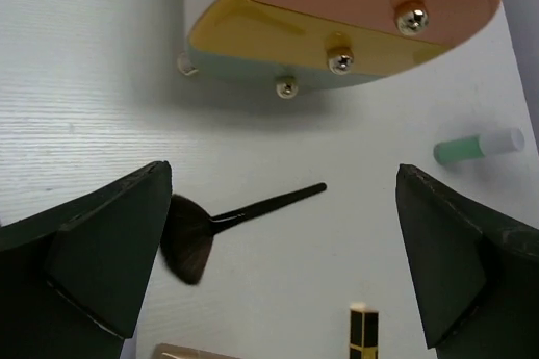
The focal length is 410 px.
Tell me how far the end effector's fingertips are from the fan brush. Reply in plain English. The separation between the fingertips and the fan brush measures 242 millimeters.
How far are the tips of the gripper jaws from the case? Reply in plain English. Distance from the claw tips to the case is estimated at 353 millimeters.
